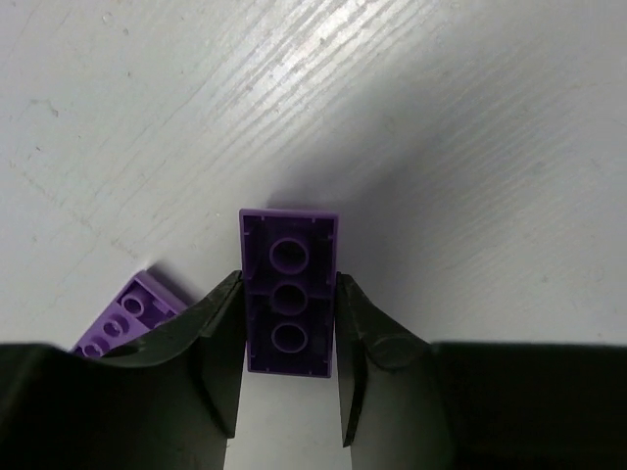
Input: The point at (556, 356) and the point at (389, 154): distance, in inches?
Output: ~4.4 inches.
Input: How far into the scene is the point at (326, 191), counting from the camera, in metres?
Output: ~0.144 metres.
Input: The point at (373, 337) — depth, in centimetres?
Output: ~8.4 centimetres.
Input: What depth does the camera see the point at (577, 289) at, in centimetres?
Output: ~14.6 centimetres.
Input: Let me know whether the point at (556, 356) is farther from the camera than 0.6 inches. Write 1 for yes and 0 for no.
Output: 1
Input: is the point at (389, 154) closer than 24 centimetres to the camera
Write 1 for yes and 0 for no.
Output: 1
